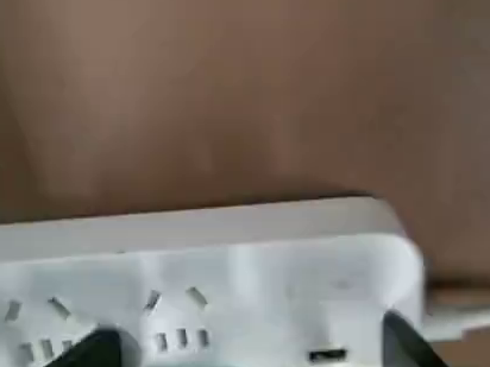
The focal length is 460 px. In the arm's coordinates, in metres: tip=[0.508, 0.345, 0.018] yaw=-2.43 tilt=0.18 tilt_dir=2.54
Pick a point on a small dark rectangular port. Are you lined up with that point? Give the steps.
Small dark rectangular port: pixel (332, 354)
Where the gripper would land: (256, 315)
Error right in the picture ≈ 0.024 m
Error up in the picture ≈ -0.003 m
Picture right, in the arm's axes = (cos(yaw), sin(yaw)) = (cos(-2.43), sin(-2.43)) = (-0.757, -0.653)
Picture up, in the arm's axes = (-sin(yaw), cos(yaw)) = (0.653, -0.757)
Move = error right * picture right + error up * picture up = 0.024 * (-0.757, -0.653) + (-0.003) * (0.653, -0.757) = (-0.020, -0.013) m
Goal = tip + move = (0.508, 0.345) + (-0.020, -0.013) = (0.488, 0.332) m
Distance to move = sqrt((-0.020)^2 + (-0.013)^2) = 0.024 m
Lined up (within 0.02 m)? 0.024 >= 0.02, so no
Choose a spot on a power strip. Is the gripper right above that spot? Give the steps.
Power strip: pixel (274, 289)
Where the gripper would land: (256, 315)
Error right in the picture ≈ 0.006 m
Error up in the picture ≈ 0.021 m
Picture right, in the arm's axes = (cos(yaw), sin(yaw)) = (cos(-2.43), sin(-2.43)) = (-0.757, -0.653)
Picture up, in the arm's axes = (-sin(yaw), cos(yaw)) = (0.653, -0.757)
Move = error right * picture right + error up * picture up = 0.006 * (-0.757, -0.653) + 0.021 * (0.653, -0.757) = (0.009, -0.020) m
Goal = tip + move = (0.508, 0.345) + (0.009, -0.020) = (0.517, 0.325) m
Distance to move = sqrt(0.009^2 + (-0.020)^2) = 0.022 m
Lined up (within 0.02 m)? 0.022 >= 0.02, so no
